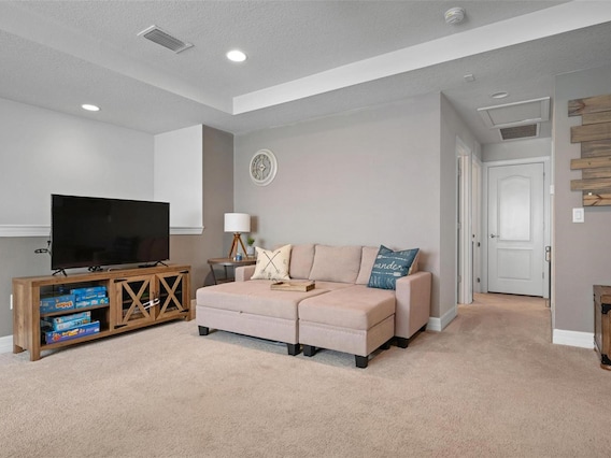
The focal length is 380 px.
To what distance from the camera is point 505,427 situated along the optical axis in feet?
6.19

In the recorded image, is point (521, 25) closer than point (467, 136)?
Yes

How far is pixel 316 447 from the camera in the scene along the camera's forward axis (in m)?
1.76

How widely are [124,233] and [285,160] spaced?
2076mm

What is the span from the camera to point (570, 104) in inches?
123

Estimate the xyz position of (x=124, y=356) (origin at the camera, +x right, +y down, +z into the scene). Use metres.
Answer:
(-1.46, 1.03, 3.08)

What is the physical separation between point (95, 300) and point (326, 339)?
216 centimetres

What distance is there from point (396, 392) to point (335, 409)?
1.42ft

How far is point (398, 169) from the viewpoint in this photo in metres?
3.94

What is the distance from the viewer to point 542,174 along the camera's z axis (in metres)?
5.47

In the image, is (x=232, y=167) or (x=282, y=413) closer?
(x=282, y=413)

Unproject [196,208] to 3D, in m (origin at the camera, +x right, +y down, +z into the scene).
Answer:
(-1.42, -0.27, 4.94)

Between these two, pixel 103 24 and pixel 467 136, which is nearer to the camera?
pixel 103 24

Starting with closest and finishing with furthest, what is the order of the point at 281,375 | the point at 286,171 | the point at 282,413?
1. the point at 282,413
2. the point at 281,375
3. the point at 286,171

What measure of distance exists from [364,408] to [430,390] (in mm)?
493

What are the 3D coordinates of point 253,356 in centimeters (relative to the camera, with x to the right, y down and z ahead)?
(-41, 102, 302)

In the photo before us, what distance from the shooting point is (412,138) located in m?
3.85

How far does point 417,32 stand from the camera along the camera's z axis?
2.93 meters

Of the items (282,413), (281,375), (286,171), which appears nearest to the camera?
(282,413)

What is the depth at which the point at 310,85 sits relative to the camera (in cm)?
380

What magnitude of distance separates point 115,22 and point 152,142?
2.66 metres

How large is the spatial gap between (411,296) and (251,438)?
1.79m

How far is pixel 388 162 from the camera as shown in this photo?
158 inches
